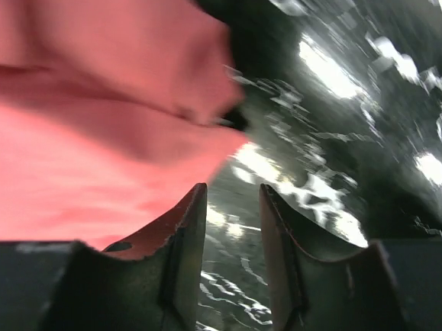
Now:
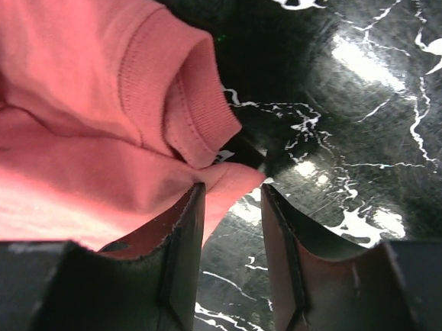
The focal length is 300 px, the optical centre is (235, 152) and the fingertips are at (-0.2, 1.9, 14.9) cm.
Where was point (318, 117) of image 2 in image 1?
[292, 92]
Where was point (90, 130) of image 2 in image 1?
[112, 90]
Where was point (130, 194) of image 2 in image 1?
[138, 146]
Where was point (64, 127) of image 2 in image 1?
[91, 87]
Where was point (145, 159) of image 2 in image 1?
[153, 116]
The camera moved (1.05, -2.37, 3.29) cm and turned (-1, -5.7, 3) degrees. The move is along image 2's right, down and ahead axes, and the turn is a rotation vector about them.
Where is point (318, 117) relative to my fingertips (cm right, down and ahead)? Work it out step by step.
In image 1: (292, 92)
Lens distortion: small
Without the rotation = (292, 92) rotated by (1, 5.7, -3) degrees = (320, 81)
Disparity in y = 81 - 117 = -36 px
Pixels from centre = 81 - 152 = -71 px
Depth = (focal length × move down - pixels from centre × move ahead) / disparity = (300 × (-2.37) - (-71) × 3.29) / (-36) = (-711 - (-233.59)) / (-36) = -477.41 / (-36) = 13.3 cm
Right of the camera = (x - centre x) × depth / focal length = (318 - 235) × 13.3 / 300 = 3.7 cm
Down from the camera = (y - centre y) × depth / focal length = (117 - 152) × 13.3 / 300 = -1.6 cm
From the fingertips = (right, down, depth) - fingertips = (3.7, -1.6, 13.3) - (-0.2, 1.9, 14.9) = (3.9, -3.5, -1.6) cm
Would closing now pinch that exact spot? no
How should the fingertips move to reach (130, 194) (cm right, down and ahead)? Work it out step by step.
In image 1: (138, 146)
Lens distortion: small
Without the rotation = (138, 146) rotated by (1, 5.7, -3) degrees = (170, 145)
Disparity in y = 145 - 194 = -49 px
Pixels from centre = 145 - 152 = -7 px
Depth = (focal length × move down - pixels from centre × move ahead) / disparity = (300 × (-2.37) - (-7) × 3.29) / (-49) = (-711 - (-23.03)) / (-49) = -687.97 / (-49) = 14.0 cm
Right of the camera = (x - centre x) × depth / focal length = (130 - 235) × 14.0 / 300 = -4.9 cm
Down from the camera = (y - centre y) × depth / focal length = (194 - 152) × 14.0 / 300 = 2.0 cm
From the fingertips = (right, down, depth) - fingertips = (-4.9, 2.0, 14.0) - (-0.2, 1.9, 14.9) = (-4.7, 0.1, -0.9) cm
Would closing now pinch that exact spot? maybe
